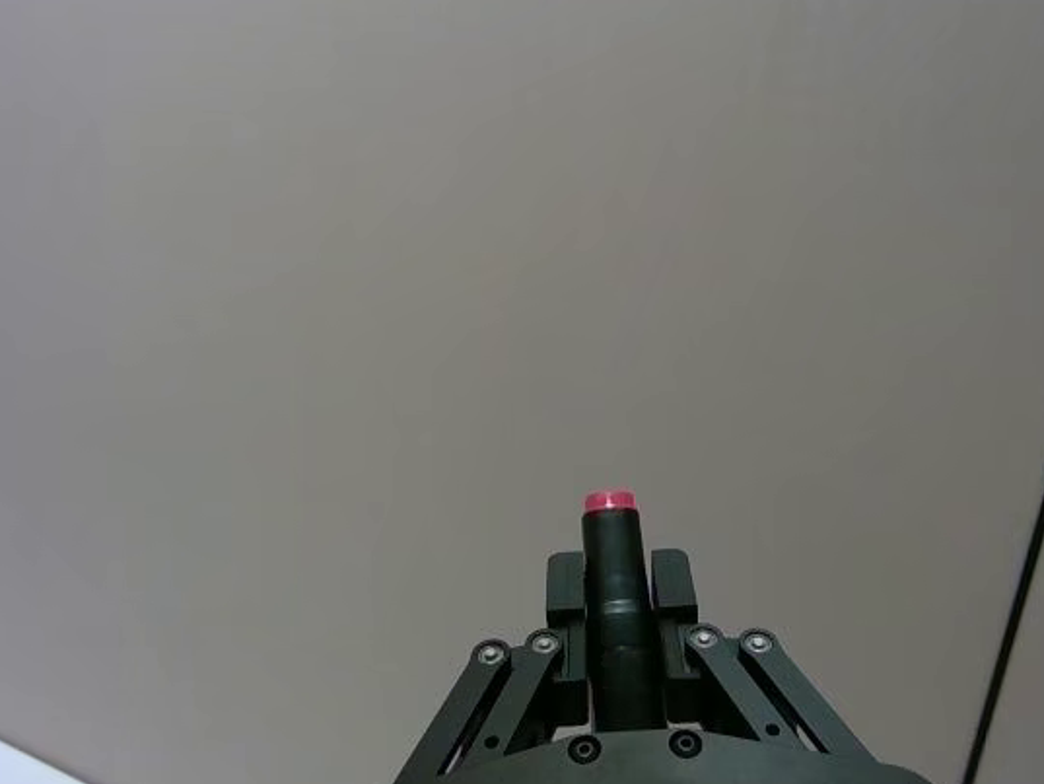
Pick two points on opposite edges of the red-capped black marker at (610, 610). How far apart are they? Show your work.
Real span ≈ 1.1 cm
Endpoints: (587, 612), (649, 608)
Span in pixels = √((649 - 587)² + (612 - 608)²) = 62 px
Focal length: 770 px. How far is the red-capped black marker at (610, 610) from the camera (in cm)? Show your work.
Depth = focal length × real span / span in pixels = 770 × 1.1 / 62 = 13.7 cm
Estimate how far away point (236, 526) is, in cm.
37.7
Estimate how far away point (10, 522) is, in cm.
43.4
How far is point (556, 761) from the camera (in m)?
0.093
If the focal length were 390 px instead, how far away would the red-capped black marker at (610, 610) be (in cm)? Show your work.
Depth = focal length × real span / span in pixels = 390 × 1.1 / 62 = 6.9 cm
